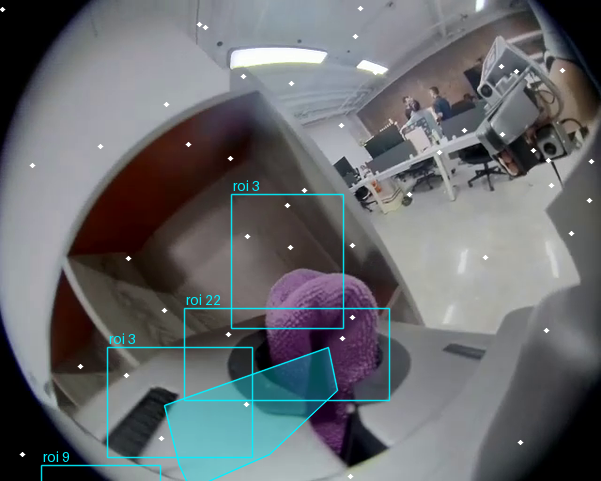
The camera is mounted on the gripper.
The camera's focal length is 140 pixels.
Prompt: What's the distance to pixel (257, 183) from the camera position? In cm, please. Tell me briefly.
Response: 22.5 cm or so.

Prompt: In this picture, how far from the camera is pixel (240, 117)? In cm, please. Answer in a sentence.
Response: I'd say 12.2 cm.

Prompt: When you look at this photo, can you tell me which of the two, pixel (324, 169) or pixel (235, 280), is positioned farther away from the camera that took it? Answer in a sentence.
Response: I'd go with pixel (235, 280).

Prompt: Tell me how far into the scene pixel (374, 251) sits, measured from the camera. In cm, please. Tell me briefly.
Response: Roughly 15.3 cm.

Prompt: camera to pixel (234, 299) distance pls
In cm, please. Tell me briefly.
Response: Around 20.2 cm.

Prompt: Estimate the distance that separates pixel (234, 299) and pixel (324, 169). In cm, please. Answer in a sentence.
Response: I'd say 22.2 cm.

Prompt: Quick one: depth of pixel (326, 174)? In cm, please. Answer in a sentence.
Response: The depth is 12.0 cm.

